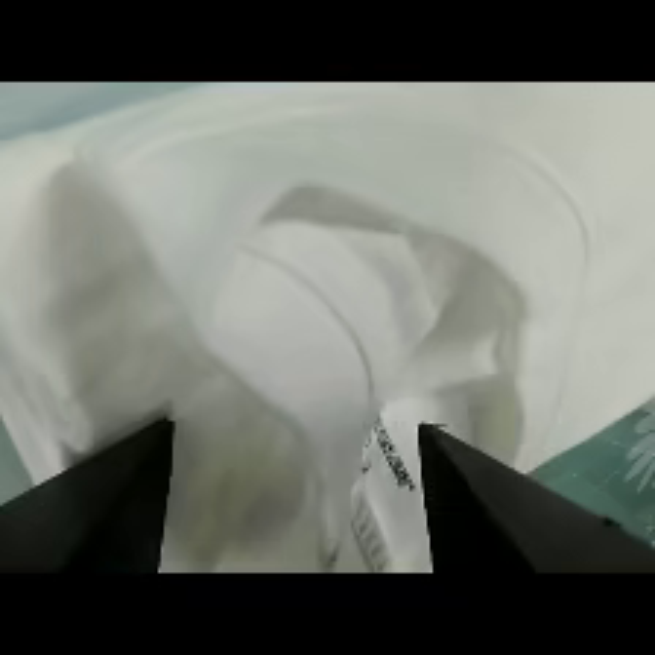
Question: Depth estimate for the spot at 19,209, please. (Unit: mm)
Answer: 145 millimetres.

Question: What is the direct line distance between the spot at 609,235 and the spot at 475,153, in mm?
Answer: 96 millimetres.

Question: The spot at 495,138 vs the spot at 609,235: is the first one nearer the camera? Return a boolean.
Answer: True

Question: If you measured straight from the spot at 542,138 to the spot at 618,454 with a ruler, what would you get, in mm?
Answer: 225 millimetres.

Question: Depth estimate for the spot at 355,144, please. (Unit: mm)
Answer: 186 millimetres.

